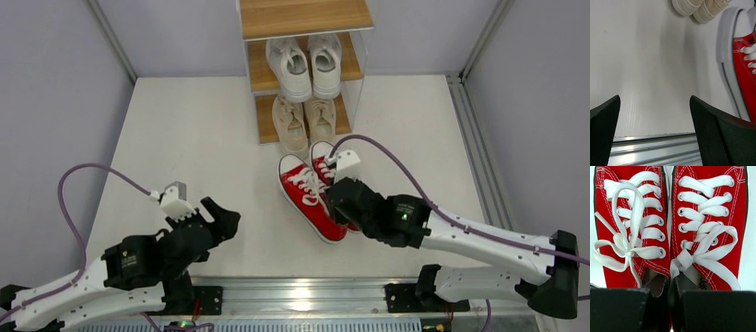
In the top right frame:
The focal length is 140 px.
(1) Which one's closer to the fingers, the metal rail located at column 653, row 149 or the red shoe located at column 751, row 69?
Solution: The red shoe.
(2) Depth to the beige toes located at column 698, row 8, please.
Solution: Approximately 39.2 cm.
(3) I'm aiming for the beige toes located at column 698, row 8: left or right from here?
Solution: Right.
